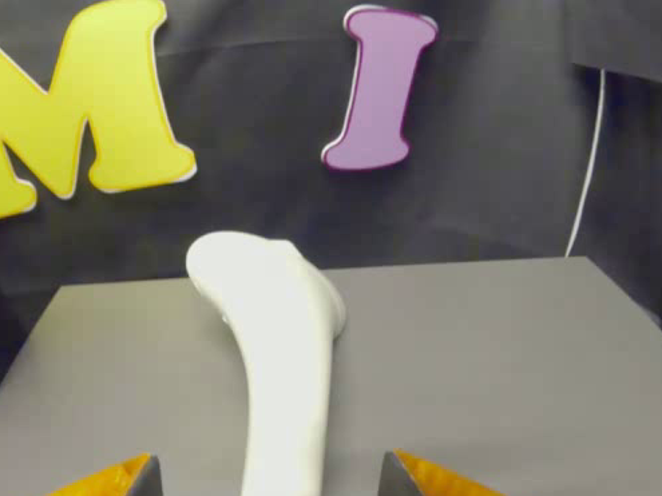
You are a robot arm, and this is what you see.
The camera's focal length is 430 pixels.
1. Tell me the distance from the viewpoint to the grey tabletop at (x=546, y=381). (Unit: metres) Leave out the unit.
0.243
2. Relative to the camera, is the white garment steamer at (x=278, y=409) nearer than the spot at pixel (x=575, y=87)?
yes
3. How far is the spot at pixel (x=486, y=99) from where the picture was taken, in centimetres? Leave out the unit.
61.8
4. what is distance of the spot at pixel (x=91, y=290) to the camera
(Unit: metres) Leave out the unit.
0.340
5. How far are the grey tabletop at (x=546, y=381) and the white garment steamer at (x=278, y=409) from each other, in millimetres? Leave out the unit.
180
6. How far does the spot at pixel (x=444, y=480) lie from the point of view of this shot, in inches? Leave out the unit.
4.4
